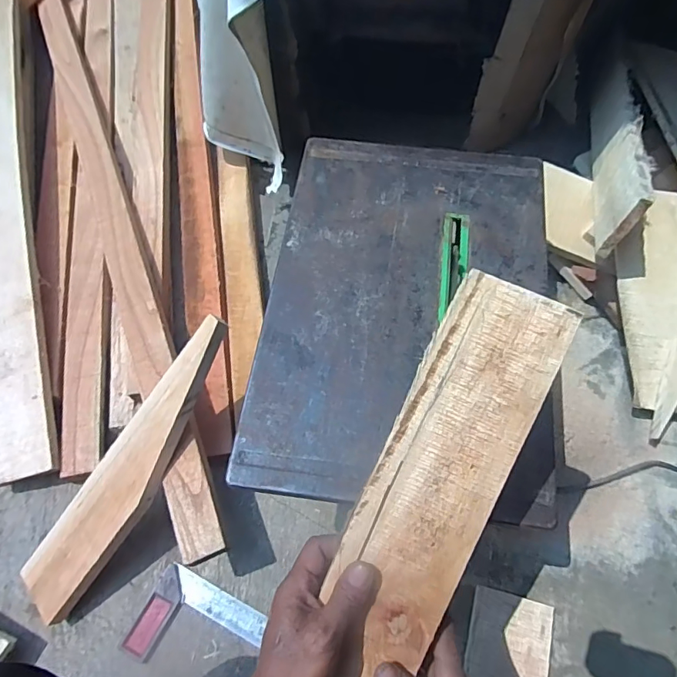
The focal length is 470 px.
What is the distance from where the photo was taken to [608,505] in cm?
66.6

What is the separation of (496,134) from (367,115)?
262mm

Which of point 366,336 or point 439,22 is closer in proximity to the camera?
point 366,336

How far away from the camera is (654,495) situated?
2.196 ft

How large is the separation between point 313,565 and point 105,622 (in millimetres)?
421

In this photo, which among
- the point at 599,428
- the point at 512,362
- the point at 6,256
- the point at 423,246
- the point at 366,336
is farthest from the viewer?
the point at 6,256

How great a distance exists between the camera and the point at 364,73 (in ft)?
3.032

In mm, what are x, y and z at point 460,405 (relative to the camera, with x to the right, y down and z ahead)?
(95, 53, 363)

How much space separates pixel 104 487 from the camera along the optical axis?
613 mm

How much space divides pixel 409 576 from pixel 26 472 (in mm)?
584

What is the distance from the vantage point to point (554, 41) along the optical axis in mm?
823

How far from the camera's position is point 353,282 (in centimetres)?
58.8

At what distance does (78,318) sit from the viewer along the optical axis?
808 mm

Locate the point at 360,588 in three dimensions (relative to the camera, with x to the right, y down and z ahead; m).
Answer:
(0.017, 0.189, 0.343)

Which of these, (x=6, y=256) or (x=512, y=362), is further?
(x=6, y=256)

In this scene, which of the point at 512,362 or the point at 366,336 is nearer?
the point at 512,362

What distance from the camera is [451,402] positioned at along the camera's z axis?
1.195 feet

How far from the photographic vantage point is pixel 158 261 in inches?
32.96

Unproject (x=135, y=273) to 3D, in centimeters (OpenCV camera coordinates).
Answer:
(-32.2, -10.1, 77.7)

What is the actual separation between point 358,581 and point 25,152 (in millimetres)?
1028

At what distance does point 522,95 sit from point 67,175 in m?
0.890

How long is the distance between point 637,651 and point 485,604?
206 millimetres

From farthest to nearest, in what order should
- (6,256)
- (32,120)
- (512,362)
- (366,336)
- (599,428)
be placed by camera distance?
1. (32,120)
2. (6,256)
3. (599,428)
4. (366,336)
5. (512,362)
